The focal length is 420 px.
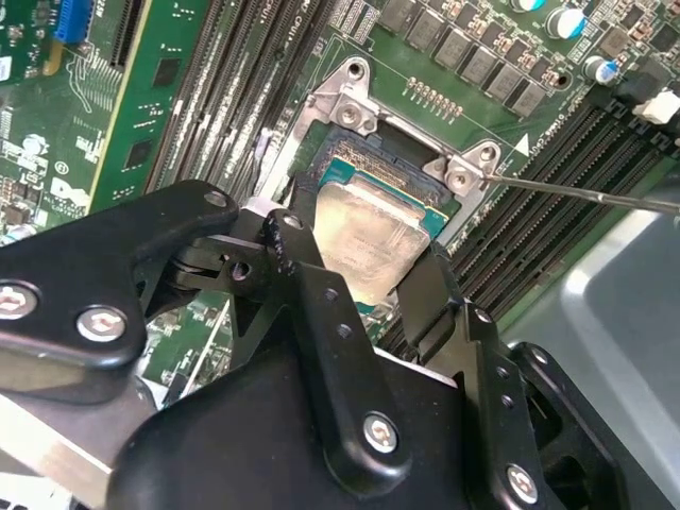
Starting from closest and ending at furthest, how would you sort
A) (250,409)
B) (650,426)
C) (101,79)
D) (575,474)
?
1. (250,409)
2. (575,474)
3. (650,426)
4. (101,79)

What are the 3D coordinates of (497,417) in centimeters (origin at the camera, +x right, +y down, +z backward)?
(3.0, 3.1, -7.9)

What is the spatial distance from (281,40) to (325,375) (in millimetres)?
113

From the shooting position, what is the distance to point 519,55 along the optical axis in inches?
5.33

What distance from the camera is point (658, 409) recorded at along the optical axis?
0.126 m

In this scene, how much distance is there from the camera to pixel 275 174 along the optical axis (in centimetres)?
16.0

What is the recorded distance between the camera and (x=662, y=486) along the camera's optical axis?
116mm

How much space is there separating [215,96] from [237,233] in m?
0.064

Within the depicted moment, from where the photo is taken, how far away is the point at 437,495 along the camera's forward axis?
65 mm

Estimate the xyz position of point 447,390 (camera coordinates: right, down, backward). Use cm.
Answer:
(2.3, 2.9, -8.9)

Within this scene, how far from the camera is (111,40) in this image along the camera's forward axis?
139 millimetres

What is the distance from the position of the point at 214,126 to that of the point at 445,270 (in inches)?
3.74

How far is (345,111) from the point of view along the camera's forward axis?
14.3cm

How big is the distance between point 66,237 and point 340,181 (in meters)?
0.083

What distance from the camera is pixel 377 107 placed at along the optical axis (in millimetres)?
143

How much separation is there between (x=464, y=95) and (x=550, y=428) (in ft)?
0.346

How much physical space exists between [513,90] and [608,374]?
0.102 metres

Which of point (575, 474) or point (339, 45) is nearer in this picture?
point (575, 474)

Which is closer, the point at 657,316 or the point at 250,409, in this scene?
the point at 250,409

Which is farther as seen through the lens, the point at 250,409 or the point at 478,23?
the point at 478,23

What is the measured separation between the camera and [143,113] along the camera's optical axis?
0.130 meters

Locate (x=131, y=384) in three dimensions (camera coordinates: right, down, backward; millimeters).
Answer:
(-31, 20, -63)

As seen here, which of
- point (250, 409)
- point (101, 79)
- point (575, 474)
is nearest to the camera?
point (250, 409)
